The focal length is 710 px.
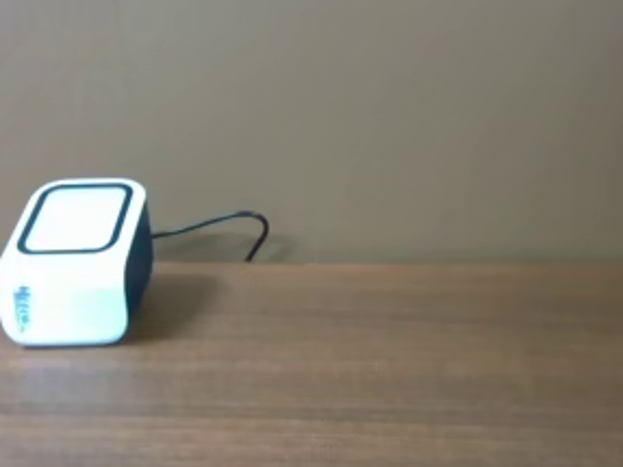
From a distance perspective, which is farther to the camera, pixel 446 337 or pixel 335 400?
pixel 446 337

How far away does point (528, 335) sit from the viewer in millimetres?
488

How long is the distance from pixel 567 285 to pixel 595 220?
82 mm

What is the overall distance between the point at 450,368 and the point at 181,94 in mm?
323

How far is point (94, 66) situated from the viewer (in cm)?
61.2

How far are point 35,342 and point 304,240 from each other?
23.8cm

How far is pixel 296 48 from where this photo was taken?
22.97 inches

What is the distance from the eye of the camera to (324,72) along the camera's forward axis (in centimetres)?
58.7

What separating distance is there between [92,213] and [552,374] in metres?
0.352

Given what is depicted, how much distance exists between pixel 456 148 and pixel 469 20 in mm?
104

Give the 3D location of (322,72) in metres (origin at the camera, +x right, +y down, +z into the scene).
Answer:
(0.011, -0.130, 0.587)

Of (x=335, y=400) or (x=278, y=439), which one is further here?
(x=335, y=400)

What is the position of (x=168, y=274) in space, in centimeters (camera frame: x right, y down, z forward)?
(-12.0, 3.6, 62.6)

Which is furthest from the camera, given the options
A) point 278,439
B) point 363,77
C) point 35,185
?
point 35,185

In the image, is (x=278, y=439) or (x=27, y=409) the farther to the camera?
(x=27, y=409)

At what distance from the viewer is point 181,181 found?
64.1 centimetres

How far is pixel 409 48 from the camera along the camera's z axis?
0.570 m

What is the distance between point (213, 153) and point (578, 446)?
0.391 metres

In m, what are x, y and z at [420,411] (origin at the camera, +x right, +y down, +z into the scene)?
(0.066, 0.108, 0.415)

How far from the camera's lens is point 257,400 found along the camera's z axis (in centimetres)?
44.1

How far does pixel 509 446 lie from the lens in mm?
380

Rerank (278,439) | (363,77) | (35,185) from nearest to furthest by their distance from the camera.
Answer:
(278,439)
(363,77)
(35,185)

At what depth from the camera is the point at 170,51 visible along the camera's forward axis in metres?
0.598
